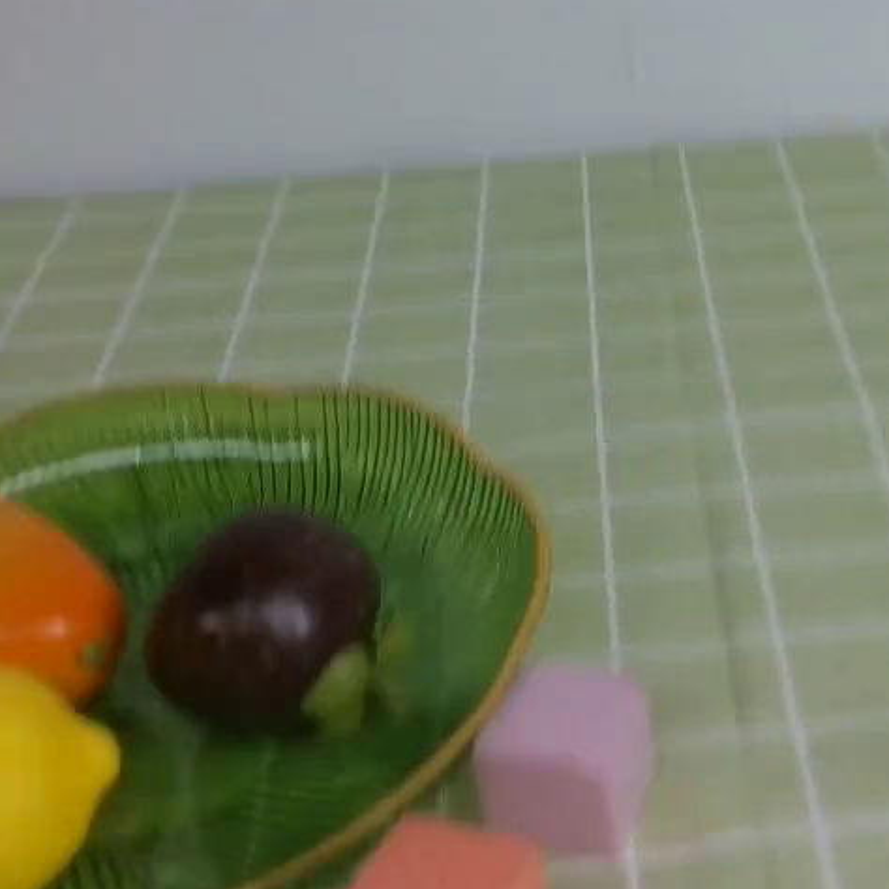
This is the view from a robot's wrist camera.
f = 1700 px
Q: Let's figure out how wide the dark purple fruit is.
A) 127 mm
B) 188 mm
C) 85 mm
D) 57 mm
A: D
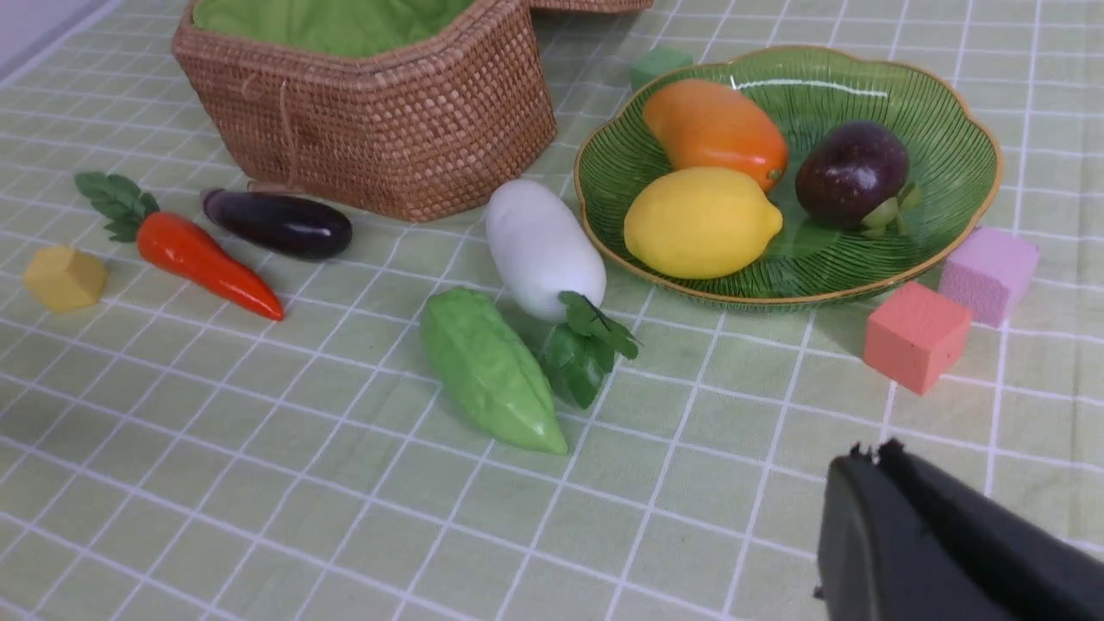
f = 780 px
Q: Let's figure out how wide the lemon is.
A) 337 mm
B) 174 mm
C) 652 mm
D) 90 mm
A: D
